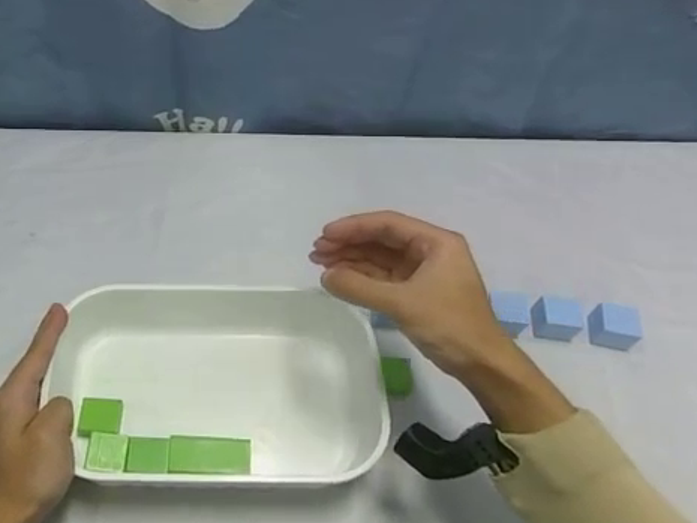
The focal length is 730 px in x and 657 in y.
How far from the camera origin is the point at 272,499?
0.554m

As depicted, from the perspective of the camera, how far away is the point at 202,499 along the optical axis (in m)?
0.542

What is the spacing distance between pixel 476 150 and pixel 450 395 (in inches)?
12.53

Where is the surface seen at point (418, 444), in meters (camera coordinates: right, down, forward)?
(0.040, 0.126, 0.489)

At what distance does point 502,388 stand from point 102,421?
0.934ft

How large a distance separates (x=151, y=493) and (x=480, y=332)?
0.266 meters

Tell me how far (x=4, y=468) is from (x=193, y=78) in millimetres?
443

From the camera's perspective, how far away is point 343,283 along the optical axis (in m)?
0.475

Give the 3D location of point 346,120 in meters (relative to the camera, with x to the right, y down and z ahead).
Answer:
(-0.002, -0.170, 0.794)

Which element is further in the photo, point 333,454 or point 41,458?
point 333,454

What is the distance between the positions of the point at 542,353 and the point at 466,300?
216mm

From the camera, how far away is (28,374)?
0.481m

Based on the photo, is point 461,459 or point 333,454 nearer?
point 461,459

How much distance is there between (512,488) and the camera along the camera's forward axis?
0.476 meters

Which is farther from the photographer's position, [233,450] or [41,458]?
[233,450]

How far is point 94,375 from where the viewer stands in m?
0.561

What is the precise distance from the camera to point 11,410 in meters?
0.451

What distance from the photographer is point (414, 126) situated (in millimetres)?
808

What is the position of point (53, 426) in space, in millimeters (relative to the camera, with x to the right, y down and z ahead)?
(-189, 120, 455)

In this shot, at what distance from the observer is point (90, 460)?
521mm

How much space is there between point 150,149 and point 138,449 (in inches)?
13.92
